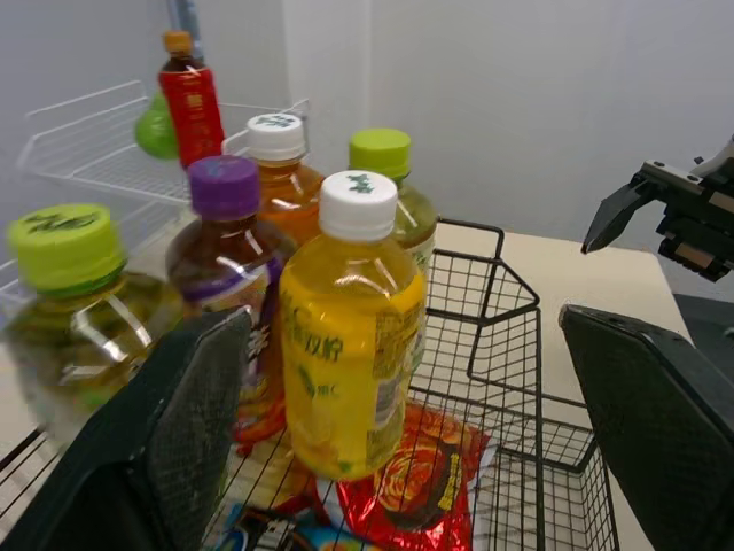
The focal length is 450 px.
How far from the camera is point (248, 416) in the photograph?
9.41 inches

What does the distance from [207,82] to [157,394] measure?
510 mm

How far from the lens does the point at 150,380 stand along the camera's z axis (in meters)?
0.066

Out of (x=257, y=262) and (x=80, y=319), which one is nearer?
(x=80, y=319)

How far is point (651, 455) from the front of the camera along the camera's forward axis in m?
0.071

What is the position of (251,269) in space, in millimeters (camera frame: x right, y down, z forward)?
(-52, -3, 198)

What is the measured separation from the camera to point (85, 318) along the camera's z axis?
0.154 meters

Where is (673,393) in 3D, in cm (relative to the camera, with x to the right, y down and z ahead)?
(4.6, 1.8, 6.7)

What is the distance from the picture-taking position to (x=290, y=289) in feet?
0.601

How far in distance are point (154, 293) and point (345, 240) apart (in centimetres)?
7.6

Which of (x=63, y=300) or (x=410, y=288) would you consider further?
(x=410, y=288)

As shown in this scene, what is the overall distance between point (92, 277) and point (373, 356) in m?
0.105

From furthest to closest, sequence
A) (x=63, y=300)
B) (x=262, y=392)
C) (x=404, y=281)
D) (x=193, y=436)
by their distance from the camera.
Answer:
(x=262, y=392)
(x=404, y=281)
(x=63, y=300)
(x=193, y=436)

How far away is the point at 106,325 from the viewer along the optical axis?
156 millimetres

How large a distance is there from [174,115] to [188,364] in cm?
50.8

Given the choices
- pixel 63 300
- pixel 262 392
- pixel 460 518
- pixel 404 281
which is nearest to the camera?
pixel 63 300

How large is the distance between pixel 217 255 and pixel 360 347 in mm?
76

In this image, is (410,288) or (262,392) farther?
(262,392)

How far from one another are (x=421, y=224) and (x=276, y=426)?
139 millimetres

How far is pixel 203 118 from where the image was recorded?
50.5 centimetres

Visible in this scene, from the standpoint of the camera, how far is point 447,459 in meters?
0.324

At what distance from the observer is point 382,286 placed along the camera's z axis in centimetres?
18.1

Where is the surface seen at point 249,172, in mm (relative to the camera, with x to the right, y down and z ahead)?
(-52, -44, 193)
